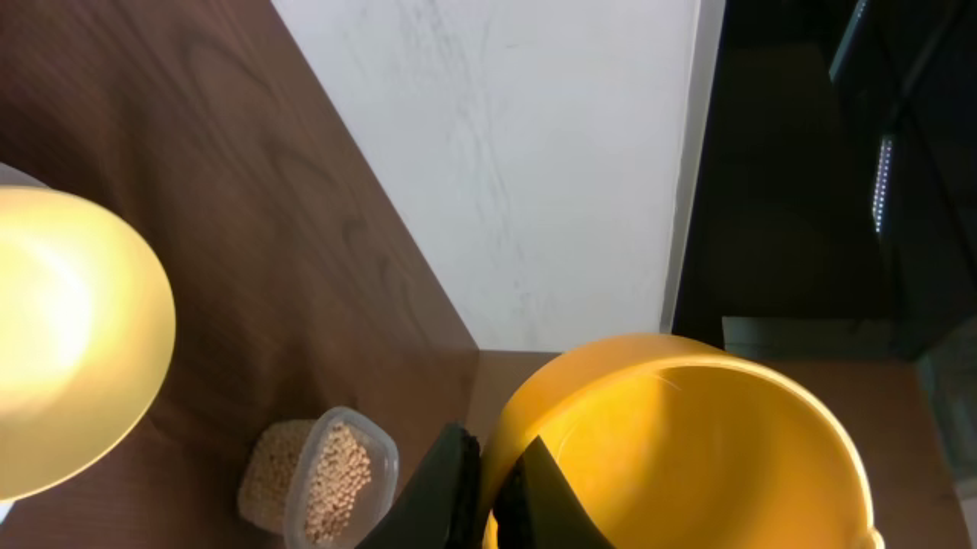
Compute the distance from the fingertips to the pale yellow bowl at (86, 296). Answer in metres. Roughly is fine.

0.24 m.

